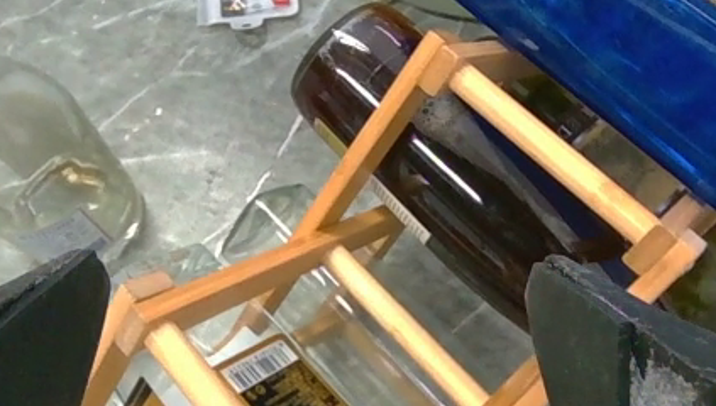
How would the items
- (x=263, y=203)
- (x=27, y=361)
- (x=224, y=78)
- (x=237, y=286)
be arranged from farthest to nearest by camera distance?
1. (x=224, y=78)
2. (x=263, y=203)
3. (x=237, y=286)
4. (x=27, y=361)

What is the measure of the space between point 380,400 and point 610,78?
24.2cm

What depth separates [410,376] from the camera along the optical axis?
0.449 metres

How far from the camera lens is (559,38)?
305 mm

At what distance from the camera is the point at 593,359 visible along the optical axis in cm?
11.2

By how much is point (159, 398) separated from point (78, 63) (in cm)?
35.5

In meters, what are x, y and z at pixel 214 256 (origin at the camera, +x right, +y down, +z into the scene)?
(-0.100, 0.037, 0.509)

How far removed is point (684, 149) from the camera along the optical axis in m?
0.288

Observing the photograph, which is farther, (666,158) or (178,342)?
(666,158)

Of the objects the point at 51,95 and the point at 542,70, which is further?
the point at 51,95

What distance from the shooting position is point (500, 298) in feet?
1.143

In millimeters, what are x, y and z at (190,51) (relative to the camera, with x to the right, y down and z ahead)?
(-133, -120, 574)

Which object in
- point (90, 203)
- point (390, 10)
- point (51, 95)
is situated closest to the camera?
point (390, 10)

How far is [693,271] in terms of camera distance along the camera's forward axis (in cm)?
39.5

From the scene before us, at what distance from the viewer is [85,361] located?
0.458 feet

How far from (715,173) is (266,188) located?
31.7 centimetres

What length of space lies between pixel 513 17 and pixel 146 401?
22.8cm

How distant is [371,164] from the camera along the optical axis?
0.326 m

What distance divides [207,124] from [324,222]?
0.244 metres

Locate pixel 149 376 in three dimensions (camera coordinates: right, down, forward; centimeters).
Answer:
(-8.9, 7.4, 31.3)

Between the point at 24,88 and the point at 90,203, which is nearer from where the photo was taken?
the point at 24,88

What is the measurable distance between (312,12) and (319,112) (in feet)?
0.825

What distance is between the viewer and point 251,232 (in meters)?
0.515
